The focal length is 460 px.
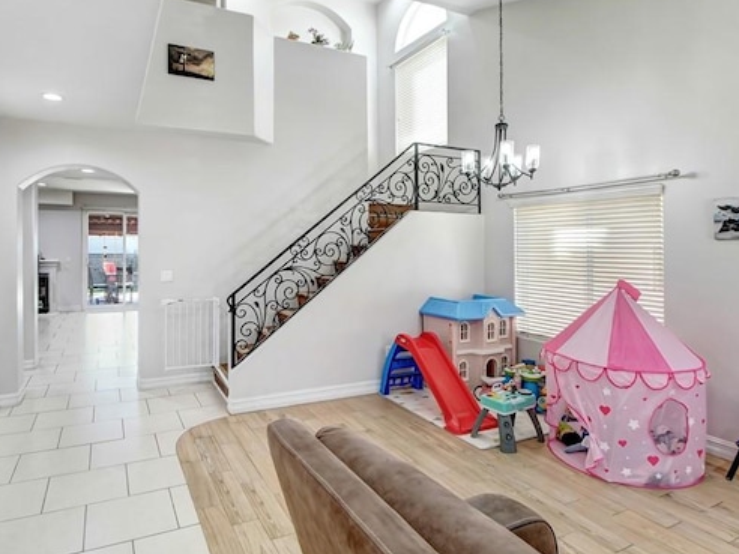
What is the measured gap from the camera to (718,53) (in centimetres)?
382

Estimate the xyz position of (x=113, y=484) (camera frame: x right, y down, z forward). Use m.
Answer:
(-1.78, 1.44, 3.05)

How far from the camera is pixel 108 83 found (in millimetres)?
3622

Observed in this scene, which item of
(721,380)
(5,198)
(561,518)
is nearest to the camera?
(561,518)

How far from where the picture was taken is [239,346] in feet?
17.9

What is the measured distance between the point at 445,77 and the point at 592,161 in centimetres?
289

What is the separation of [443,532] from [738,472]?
3.64 m

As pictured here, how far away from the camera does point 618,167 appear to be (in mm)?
4515

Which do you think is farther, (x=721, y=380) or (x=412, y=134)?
(x=412, y=134)

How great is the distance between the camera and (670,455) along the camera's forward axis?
3300mm

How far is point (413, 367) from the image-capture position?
5.41m

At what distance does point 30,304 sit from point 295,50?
194 inches

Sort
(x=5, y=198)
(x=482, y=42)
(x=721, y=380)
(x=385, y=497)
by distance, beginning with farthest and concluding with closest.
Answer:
(x=482, y=42) → (x=5, y=198) → (x=721, y=380) → (x=385, y=497)

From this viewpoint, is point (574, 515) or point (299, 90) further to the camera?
point (299, 90)

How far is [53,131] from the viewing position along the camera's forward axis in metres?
4.72

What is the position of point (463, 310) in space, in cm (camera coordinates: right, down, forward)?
(98, 35, 497)

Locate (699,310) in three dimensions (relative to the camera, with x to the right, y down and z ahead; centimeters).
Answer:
(266, 27, 395)

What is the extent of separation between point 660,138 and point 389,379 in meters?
3.42

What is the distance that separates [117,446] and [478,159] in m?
4.76

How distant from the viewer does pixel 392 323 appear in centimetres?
542

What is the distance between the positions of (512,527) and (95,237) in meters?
13.1

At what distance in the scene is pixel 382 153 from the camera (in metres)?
7.77

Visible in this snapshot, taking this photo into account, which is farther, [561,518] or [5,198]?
[5,198]
